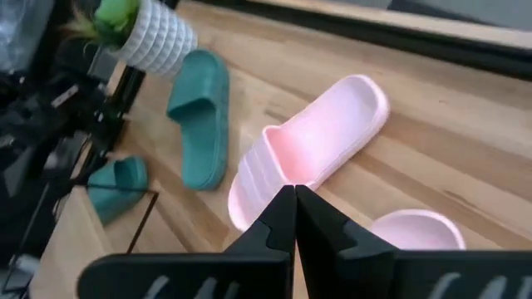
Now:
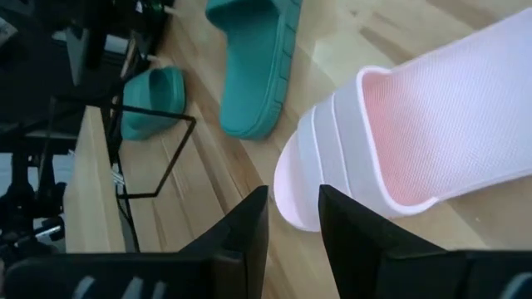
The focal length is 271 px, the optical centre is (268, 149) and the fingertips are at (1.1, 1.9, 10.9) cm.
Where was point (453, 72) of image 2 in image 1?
[310, 121]
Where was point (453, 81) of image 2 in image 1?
[311, 125]
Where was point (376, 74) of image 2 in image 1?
[272, 129]
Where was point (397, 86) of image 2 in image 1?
[285, 134]
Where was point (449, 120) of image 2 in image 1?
[311, 143]
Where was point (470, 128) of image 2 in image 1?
[322, 144]
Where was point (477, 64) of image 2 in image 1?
[319, 115]
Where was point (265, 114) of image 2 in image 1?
[215, 168]
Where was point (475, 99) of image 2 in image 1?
[322, 131]
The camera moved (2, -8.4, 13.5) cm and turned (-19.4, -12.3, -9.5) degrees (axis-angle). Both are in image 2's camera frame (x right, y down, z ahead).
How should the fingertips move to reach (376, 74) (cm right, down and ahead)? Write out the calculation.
Same point in image 1: (272, 129)
Lens distortion: small
With the camera's turn undone = (272, 129) rotated by (19.4, 12.3, 9.5) degrees = (347, 35)
Parallax in y = 35 - 74 = -39 px
Pixels from centre = 35 - 149 = -114 px
Depth = (focal length · move down - pixels from centre · move ahead) / parallax = (271 · (-8.4) - (-114) · 13.5) / (-39) = (-2276.4 - (-1539)) / (-39) = -737.4 / (-39) = 18.9 cm
Right of the camera = (x - centre x) · depth / focal length = (376 - 268) · 18.9 / 271 = 7.5 cm
Down from the camera = (y - centre y) · depth / focal length = (74 - 149) · 18.9 / 271 = -5.2 cm
Offset = (right, down, depth) - fingertips = (7.5, -5.2, 18.9) - (1.1, 1.9, 10.9) = (6.4, -7.1, 8.0) cm
Between the fingers? no
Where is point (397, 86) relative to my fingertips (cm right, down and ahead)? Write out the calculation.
Same point in image 1: (285, 134)
Lens distortion: small
With the camera's turn undone = (285, 134) rotated by (19.4, 12.3, 9.5) degrees = (360, 43)
Parallax in y = 43 - 86 = -43 px
Pixels from centre = 43 - 149 = -106 px
Depth = (focal length · move down - pixels from centre · move ahead) / parallax = (271 · (-8.4) - (-106) · 13.5) / (-43) = (-2276.4 - (-1431)) / (-43) = -845.4 / (-43) = 19.7 cm
Right of the camera = (x - centre x) · depth / focal length = (397 - 268) · 19.7 / 271 = 9.4 cm
Down from the camera = (y - centre y) · depth / focal length = (86 - 149) · 19.7 / 271 = -4.6 cm
Offset = (right, down, depth) - fingertips = (9.4, -4.6, 19.7) - (1.1, 1.9, 10.9) = (8.3, -6.5, 8.8) cm
Between the fingers? no
